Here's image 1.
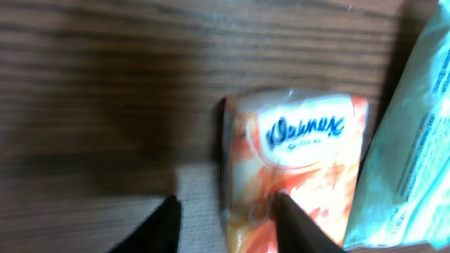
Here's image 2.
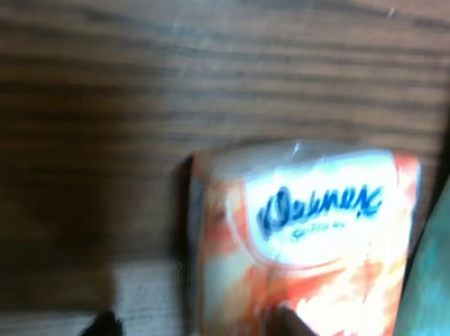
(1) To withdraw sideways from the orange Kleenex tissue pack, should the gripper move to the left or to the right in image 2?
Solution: left
